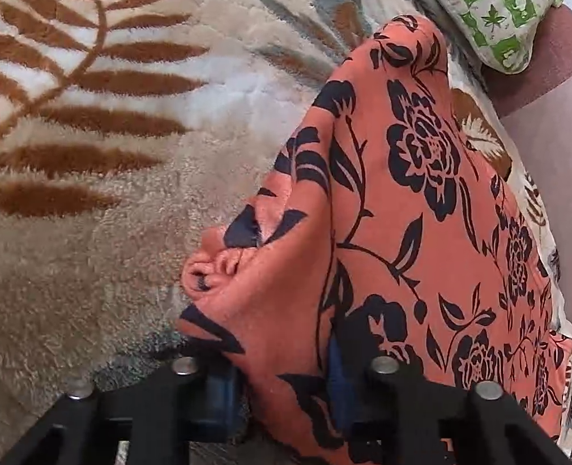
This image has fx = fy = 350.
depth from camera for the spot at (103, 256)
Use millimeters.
95

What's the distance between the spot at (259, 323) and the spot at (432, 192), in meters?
0.129

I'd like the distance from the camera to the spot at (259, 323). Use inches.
3.4

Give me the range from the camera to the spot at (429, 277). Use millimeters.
161

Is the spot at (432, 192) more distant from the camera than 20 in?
no

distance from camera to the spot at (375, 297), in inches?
5.3

